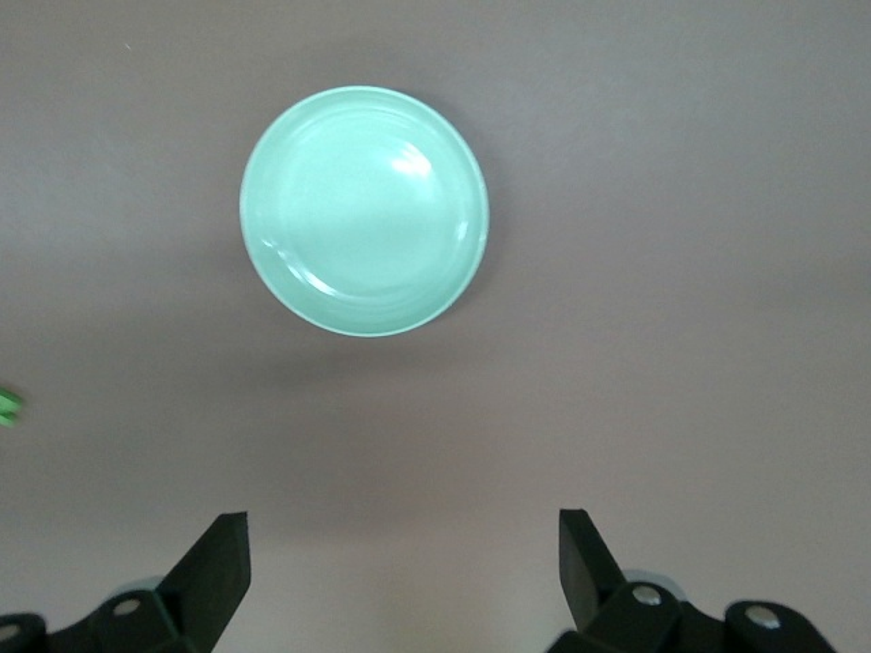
**Question:** What's the approach distance from the fingertips to the mint plate located at (364, 212)? Give it in m. Roughly is fine. Format: JSON
**Answer:** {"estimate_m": 0.29}

**Question:** how do i move the hand so it points straight at the mint plate located at (364, 212), left/right and up/down
Give it in m. Roughly is fine. Format: JSON Count right and down as positive.
**Answer:** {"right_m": -0.05, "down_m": -0.12}

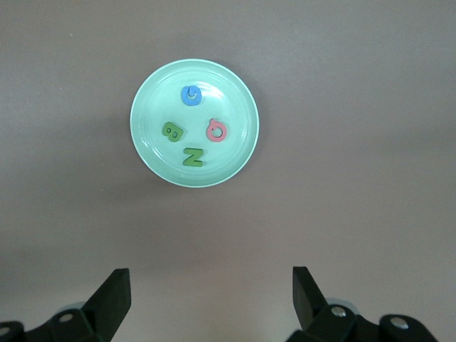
**Question:** What's the approach distance from the fingertips to the mint green plate located at (145, 142)? Give it in m. Roughly is fine. Format: JSON
**Answer:** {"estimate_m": 0.29}

**Question:** how do i move the hand so it points straight at the mint green plate located at (145, 142), left/right and up/down
Give it in m. Roughly is fine. Format: JSON Count right and down as positive.
**Answer:** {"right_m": -0.12, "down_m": -0.07}

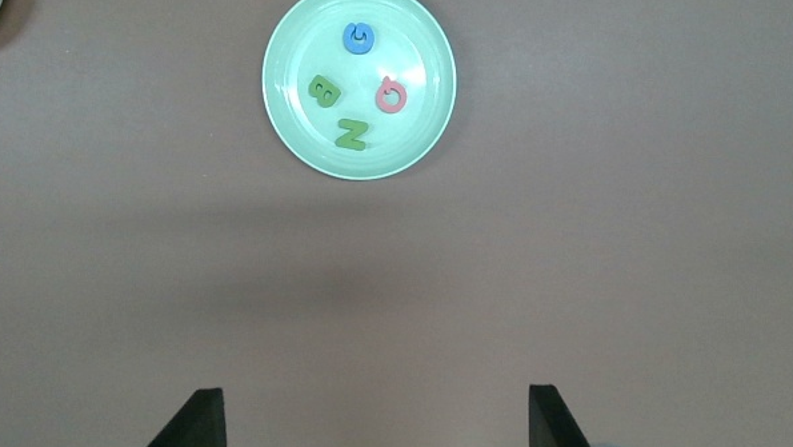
**Question:** What's the approach distance from the fingertips to the mint green plate located at (412, 30)? Give it in m. Roughly is fine. Format: JSON
**Answer:** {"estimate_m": 0.39}

**Question:** how do i move the hand so it points straight at the mint green plate located at (412, 30), left/right and up/down
Give it in m. Roughly is fine. Format: JSON Count right and down as positive.
**Answer:** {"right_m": 0.02, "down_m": -0.20}

